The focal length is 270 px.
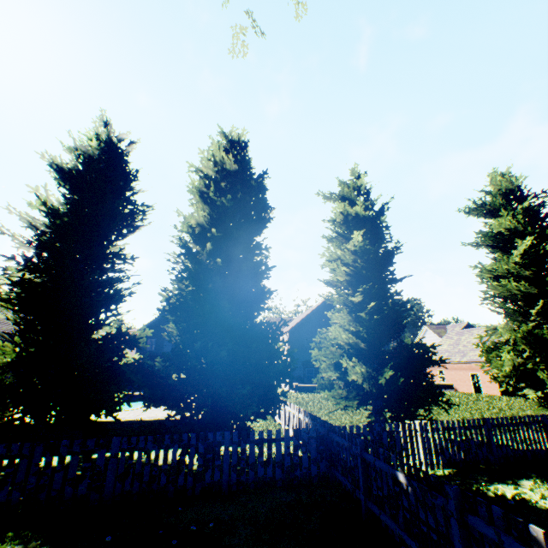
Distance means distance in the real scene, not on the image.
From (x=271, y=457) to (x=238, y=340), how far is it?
10.0 feet

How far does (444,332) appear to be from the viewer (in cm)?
5706

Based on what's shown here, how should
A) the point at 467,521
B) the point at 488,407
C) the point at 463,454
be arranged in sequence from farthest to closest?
the point at 488,407 > the point at 463,454 > the point at 467,521

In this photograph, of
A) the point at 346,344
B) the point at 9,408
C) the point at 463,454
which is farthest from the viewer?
the point at 346,344

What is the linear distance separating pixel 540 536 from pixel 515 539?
0.99ft

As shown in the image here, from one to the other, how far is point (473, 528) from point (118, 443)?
659 centimetres

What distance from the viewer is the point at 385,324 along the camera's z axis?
1107 centimetres

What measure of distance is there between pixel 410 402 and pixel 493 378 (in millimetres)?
8012

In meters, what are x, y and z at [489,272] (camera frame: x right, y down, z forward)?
(11.75, -0.07, 14.95)

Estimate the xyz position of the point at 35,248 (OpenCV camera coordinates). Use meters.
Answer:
(-7.81, -0.83, 8.98)

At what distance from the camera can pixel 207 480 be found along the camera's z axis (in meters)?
6.33

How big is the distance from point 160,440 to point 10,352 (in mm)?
6434

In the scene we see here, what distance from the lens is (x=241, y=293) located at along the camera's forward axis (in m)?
8.73

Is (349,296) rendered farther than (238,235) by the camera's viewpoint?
Yes

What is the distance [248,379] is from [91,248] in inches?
287

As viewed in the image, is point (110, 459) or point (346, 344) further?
point (346, 344)

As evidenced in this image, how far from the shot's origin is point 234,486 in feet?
21.0

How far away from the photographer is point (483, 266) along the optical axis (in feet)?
48.7

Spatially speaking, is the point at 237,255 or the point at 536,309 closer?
the point at 237,255

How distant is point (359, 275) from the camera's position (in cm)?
1165

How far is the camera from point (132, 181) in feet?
36.5

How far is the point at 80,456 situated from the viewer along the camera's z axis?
8961mm

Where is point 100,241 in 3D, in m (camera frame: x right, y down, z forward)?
(-6.09, -1.13, 9.62)
